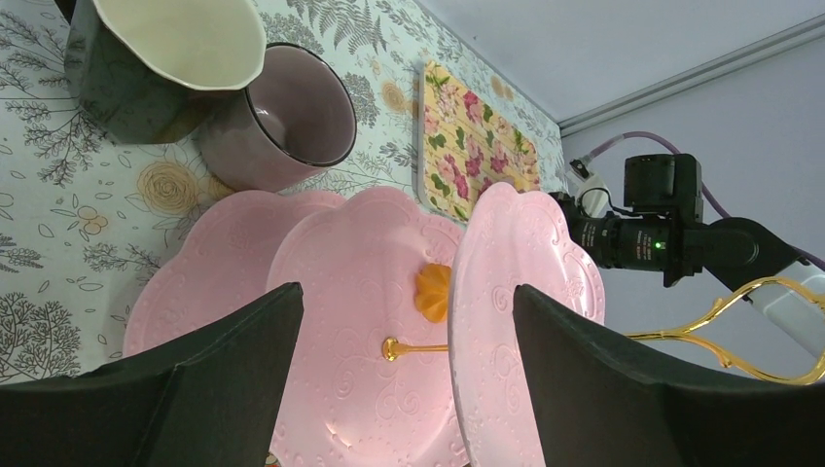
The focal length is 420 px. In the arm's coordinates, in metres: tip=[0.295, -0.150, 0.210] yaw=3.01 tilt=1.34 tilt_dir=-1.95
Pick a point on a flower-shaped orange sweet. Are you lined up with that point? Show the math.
Flower-shaped orange sweet: at (434, 274)
Spot straight below the gripper: (194, 339)
Gap right in the image ≈ 0.110 m
Gap up in the image ≈ 0.045 m
Image right, in the arm's axes = (cos(yaw), sin(yaw)) = (cos(3.01), sin(3.01)) = (-0.991, 0.131)
Image up, in the arm's axes = (-sin(yaw), cos(yaw)) = (-0.131, -0.991)
Move = gap right × image right + gap up × image up = 0.110 × (-0.991, 0.131) + 0.045 × (-0.131, -0.991) = (-0.115, -0.030) m
New position = tip + move = (0.295, -0.150) + (-0.115, -0.030) = (0.180, -0.180) m
Length of the move = √((-0.115)² + (-0.030)²) = 0.119 m
Lined up (within 0.02 m)? 0.119 ≥ 0.02, so no
